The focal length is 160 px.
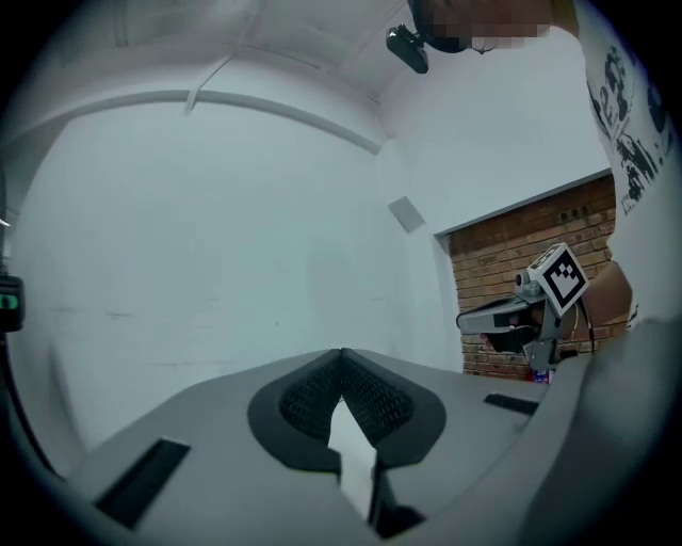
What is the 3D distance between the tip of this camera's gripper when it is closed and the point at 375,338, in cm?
72.4

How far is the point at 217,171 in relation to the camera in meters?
0.502

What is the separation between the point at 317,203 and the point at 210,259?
51.4 centimetres

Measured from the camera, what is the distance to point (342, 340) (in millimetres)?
663

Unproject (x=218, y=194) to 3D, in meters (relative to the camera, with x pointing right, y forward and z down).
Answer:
(-0.474, 0.499, -0.300)

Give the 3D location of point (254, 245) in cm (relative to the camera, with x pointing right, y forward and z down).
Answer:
(-32.3, 54.9, -9.7)

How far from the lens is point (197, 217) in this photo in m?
0.450

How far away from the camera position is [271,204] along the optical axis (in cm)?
60.9

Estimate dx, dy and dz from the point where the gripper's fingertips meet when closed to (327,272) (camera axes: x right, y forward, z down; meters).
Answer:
(-0.067, 0.581, -0.051)

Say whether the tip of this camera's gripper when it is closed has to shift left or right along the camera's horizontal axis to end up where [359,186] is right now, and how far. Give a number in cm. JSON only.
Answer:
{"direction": "right", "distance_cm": 10.4}

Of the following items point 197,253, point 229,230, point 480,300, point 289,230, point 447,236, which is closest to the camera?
point 197,253

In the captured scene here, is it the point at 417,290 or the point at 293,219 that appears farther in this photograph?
the point at 417,290

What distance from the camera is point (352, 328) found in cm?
70.0

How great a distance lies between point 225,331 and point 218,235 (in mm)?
335

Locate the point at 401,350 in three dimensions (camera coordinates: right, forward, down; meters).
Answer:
(0.344, 0.839, 0.452)

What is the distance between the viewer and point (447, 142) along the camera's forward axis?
0.791 metres

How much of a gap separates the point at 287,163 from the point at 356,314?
802 millimetres

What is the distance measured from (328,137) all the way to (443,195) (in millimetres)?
835

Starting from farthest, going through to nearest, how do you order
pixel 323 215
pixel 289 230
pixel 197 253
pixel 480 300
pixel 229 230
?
pixel 480 300
pixel 323 215
pixel 289 230
pixel 229 230
pixel 197 253

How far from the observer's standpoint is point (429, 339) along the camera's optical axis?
891 millimetres

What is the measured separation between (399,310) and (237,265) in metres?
0.833

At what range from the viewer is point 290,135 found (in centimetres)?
71.4

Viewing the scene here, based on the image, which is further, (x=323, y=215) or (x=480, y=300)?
(x=480, y=300)

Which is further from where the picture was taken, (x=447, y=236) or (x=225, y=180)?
(x=447, y=236)

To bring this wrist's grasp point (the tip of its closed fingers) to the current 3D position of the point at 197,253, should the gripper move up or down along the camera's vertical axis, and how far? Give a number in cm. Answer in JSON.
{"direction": "up", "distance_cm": 11.7}

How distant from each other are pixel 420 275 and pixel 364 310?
48.1 centimetres

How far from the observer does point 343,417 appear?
421 millimetres
